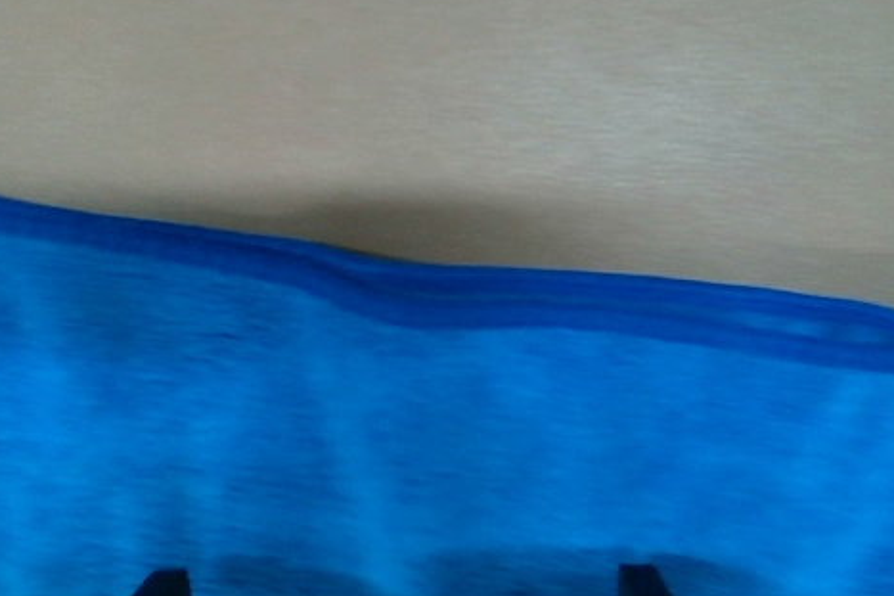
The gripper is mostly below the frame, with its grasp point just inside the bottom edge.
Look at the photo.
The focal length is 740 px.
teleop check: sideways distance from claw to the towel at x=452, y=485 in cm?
Right 1 cm.
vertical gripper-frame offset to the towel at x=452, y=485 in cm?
Up 3 cm.
